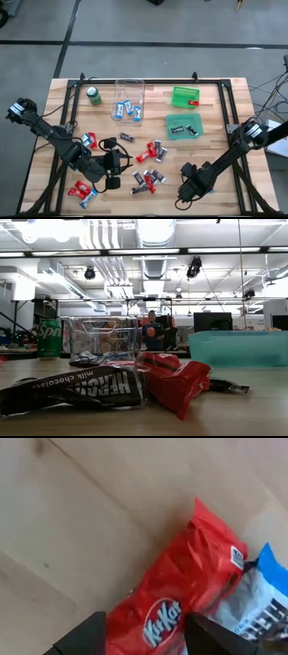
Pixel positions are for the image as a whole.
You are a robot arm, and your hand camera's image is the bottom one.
Q1. Straight-line distance, gripper fingertips to the red KitKat at (172, 613), in inches? Number only.
A1. 0.4

Q2. How far is the blue-and-white bar at (259, 603) from the end of the gripper fingers, in inches? Number only.
A2. 1.7

